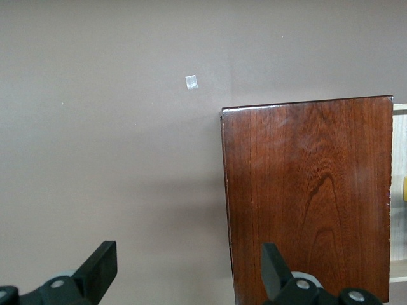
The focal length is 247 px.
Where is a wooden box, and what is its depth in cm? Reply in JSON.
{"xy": [311, 191], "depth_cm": 38.4}
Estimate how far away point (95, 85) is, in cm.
57.8
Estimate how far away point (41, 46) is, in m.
0.570
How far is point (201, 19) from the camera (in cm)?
55.1
